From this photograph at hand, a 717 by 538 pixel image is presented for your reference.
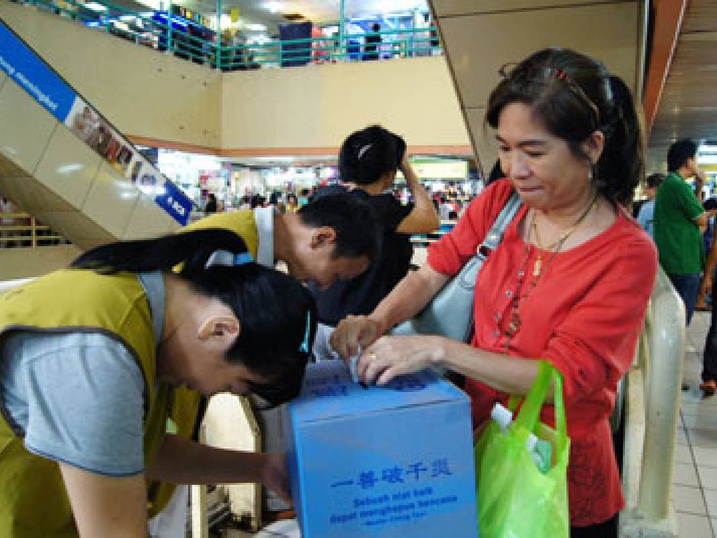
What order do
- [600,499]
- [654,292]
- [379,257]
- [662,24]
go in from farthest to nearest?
[662,24] > [379,257] > [654,292] > [600,499]

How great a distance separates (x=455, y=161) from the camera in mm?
11697

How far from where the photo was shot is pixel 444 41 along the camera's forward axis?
3331 mm

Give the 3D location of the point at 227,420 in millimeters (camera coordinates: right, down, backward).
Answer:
(-517, 599, -2257)

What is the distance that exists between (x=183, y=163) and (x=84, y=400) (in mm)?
12327

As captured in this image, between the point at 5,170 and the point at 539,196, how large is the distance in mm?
7284

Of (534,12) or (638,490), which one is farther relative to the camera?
(534,12)

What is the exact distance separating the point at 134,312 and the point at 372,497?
1.41 ft

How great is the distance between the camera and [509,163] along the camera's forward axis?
106 centimetres

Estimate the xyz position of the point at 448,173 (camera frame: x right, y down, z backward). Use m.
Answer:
(1.82, -1.92, -11.55)

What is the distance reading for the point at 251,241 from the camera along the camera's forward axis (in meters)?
1.61

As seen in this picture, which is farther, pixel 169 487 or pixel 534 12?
pixel 534 12

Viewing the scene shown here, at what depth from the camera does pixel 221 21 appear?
16.1 metres

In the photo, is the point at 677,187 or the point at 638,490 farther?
the point at 677,187

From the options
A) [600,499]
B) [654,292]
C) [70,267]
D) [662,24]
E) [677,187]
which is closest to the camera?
[70,267]

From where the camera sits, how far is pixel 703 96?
5.28 metres

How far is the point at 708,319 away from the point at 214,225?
7.69 m

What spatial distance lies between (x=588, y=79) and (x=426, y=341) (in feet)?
1.71

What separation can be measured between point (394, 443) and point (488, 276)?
0.47m

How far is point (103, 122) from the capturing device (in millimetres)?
7506

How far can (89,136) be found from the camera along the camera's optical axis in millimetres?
7257

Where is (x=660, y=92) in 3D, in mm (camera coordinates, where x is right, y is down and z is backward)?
(2397, -1398, -4520)

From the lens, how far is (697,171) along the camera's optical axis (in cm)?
443
